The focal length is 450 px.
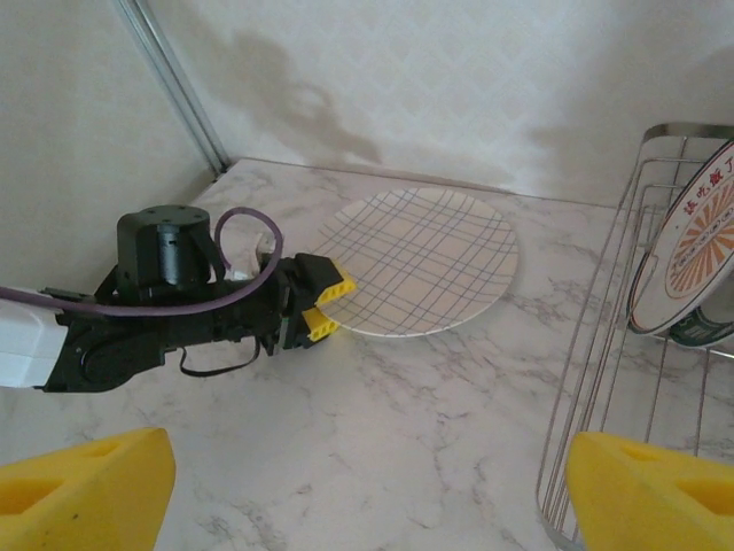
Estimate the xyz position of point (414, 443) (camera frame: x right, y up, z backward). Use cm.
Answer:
(4.2, -14.5, -39.6)

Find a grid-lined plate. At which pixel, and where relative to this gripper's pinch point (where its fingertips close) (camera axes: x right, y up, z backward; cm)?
[419, 262], offset (6.0, 5.6, -43.0)

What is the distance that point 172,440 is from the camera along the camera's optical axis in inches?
18.08

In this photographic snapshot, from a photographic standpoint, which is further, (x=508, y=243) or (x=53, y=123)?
(x=53, y=123)

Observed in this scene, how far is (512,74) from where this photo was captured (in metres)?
0.470

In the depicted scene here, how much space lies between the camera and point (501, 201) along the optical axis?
1.904 feet

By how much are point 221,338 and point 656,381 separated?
14.91 inches

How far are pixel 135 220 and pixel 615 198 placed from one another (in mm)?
498

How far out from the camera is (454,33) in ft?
1.539

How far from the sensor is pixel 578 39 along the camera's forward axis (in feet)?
1.363

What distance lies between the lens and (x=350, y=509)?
14.65 inches

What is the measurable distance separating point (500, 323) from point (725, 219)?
0.202 meters

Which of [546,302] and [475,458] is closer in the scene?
[475,458]

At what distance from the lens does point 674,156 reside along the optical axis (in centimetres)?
44.4

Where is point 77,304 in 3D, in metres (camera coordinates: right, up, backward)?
(-0.208, -0.018, -0.321)

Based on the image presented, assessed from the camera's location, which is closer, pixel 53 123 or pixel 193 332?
pixel 193 332

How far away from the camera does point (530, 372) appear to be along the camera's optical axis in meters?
0.415

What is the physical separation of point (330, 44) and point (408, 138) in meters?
0.152
